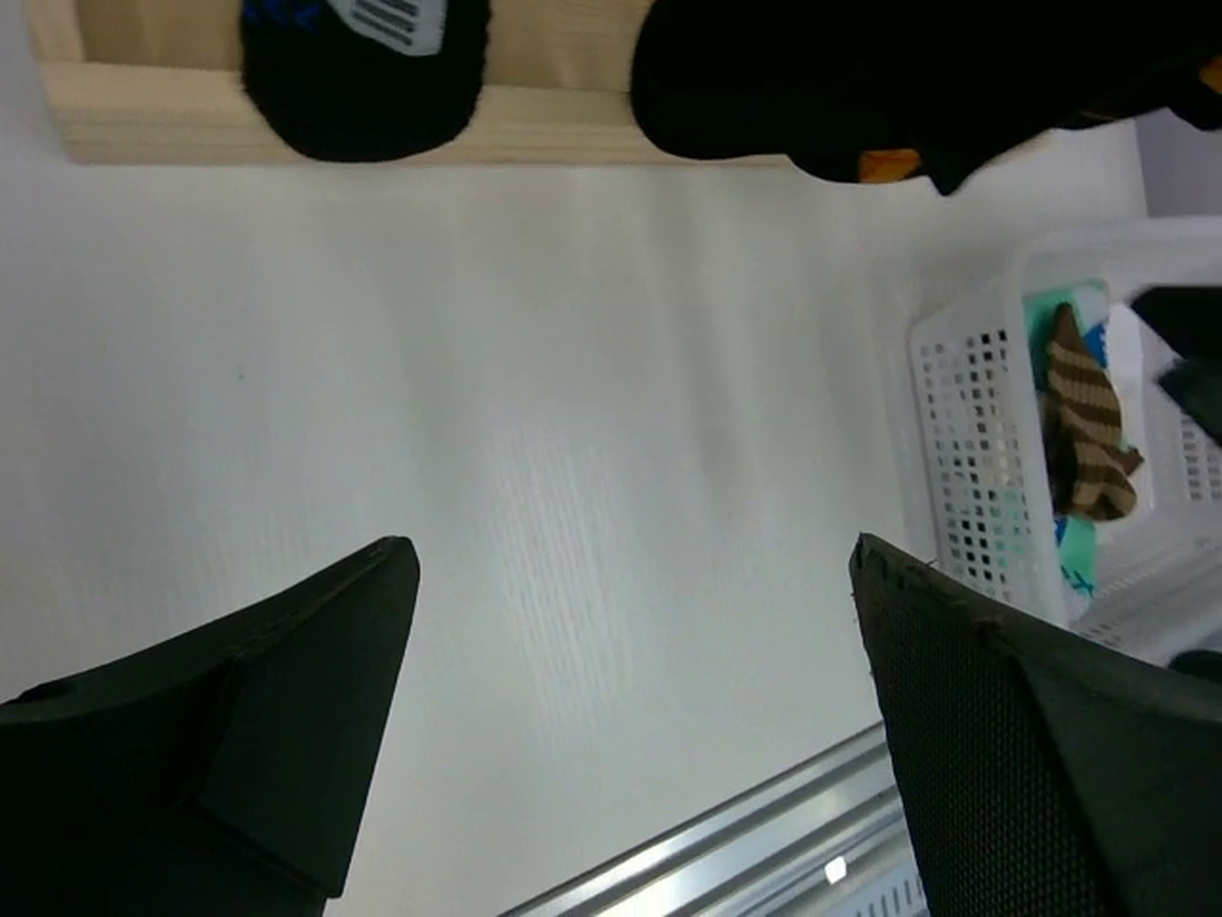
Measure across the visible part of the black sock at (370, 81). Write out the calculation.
Actual span ≈ 9.1 cm
Edges: (243, 81), (482, 81)
Span in pixels = 482 - 243 = 239 px
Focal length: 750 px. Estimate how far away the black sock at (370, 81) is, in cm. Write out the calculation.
Distance = focal length × actual span / span in pixels = 750 × 9.1 / 239 = 28.6 cm
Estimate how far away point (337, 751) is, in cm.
11.2
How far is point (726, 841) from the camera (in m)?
0.419
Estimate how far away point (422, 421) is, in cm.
34.8
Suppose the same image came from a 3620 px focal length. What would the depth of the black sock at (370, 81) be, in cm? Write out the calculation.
Distance = focal length × actual span / span in pixels = 3620 × 9.1 / 239 = 137.8 cm
